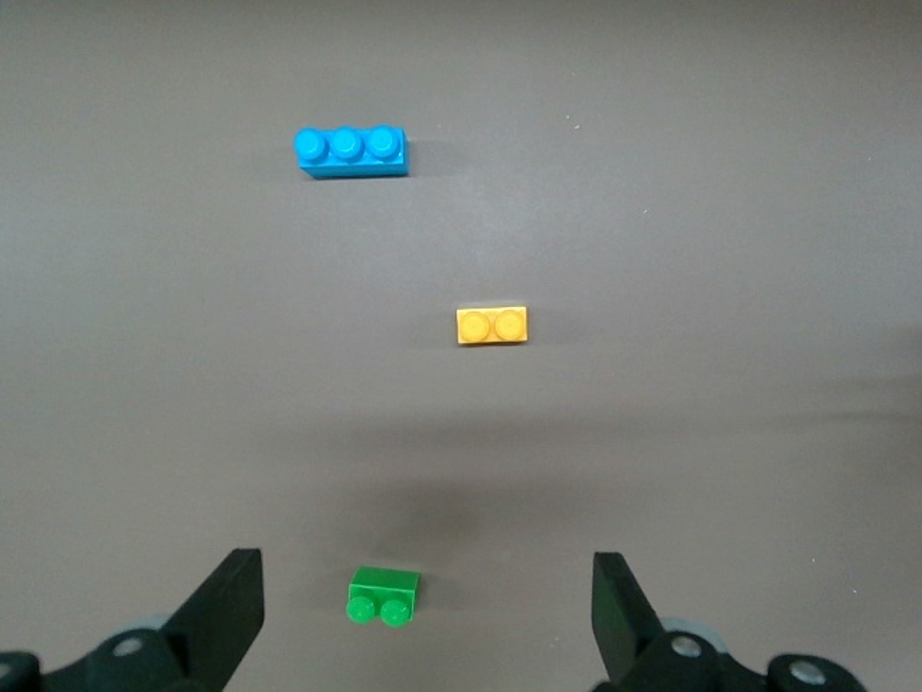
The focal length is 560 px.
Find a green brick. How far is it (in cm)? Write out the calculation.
Location: (382, 591)
Opposite edges: (348, 592), (415, 601)
Apparent size = √((415 − 348)² + (601 − 592)²) = 68 px
Actual size ≈ 6.4 cm
Distance from the camera = focal length × actual size ÷ apparent size = 560 × 6.4 ÷ 68 = 52.7 cm
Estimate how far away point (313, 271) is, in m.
0.54
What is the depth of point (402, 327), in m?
0.54
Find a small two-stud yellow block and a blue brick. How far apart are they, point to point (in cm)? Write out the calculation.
Small two-stud yellow block: pixel (481, 325), depth ≈ 50.1 cm
Blue brick: pixel (347, 152), depth ≈ 48.3 cm
Gap in the image plane ≈ 18.9 cm
Depth gap = 50.1 − 48.3 = 1.8 cm
Straight-line distance = √(gap in the image plane² + depth gap²) = √(18.9² + 1.8²) = 19.0 cm
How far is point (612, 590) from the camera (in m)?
0.13
